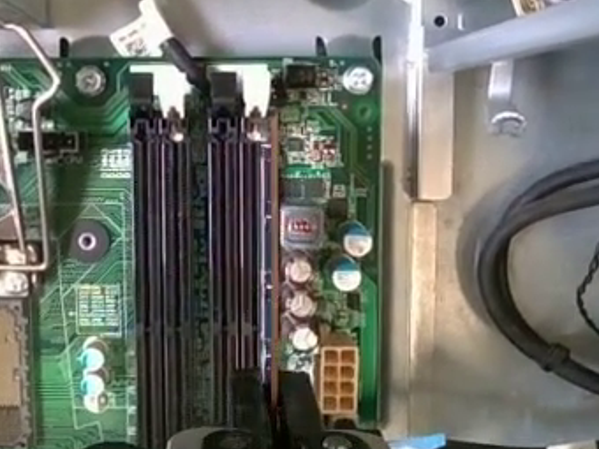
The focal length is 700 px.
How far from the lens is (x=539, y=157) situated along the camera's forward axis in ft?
0.697

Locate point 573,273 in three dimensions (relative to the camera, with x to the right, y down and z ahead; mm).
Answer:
(82, 14, 221)

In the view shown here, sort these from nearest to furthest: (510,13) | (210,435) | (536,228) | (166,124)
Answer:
(210,435)
(166,124)
(510,13)
(536,228)

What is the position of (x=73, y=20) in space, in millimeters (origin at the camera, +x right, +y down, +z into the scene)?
(-63, -57, 185)

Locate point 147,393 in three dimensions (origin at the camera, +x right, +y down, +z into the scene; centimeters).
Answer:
(-4.1, 4.6, 18.8)

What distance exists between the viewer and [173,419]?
0.190 meters

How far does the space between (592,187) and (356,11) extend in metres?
0.082

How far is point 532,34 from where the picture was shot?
5.13 inches

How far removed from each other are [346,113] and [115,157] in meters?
0.064

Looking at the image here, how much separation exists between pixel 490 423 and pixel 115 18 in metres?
0.165

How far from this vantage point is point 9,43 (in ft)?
0.576

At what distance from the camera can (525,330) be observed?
8.39 inches

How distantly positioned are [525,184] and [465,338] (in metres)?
0.050

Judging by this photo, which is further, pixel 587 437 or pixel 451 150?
pixel 587 437

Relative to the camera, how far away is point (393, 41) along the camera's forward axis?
0.198 metres

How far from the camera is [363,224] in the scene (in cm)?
19.2

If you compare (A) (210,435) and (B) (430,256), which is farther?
(B) (430,256)

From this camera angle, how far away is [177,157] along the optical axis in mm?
180

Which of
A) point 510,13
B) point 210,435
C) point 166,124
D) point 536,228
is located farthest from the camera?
point 536,228

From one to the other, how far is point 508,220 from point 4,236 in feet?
0.462

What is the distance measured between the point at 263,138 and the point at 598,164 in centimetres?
9.8

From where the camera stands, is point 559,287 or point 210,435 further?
point 559,287

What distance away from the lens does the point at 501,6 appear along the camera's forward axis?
195 millimetres
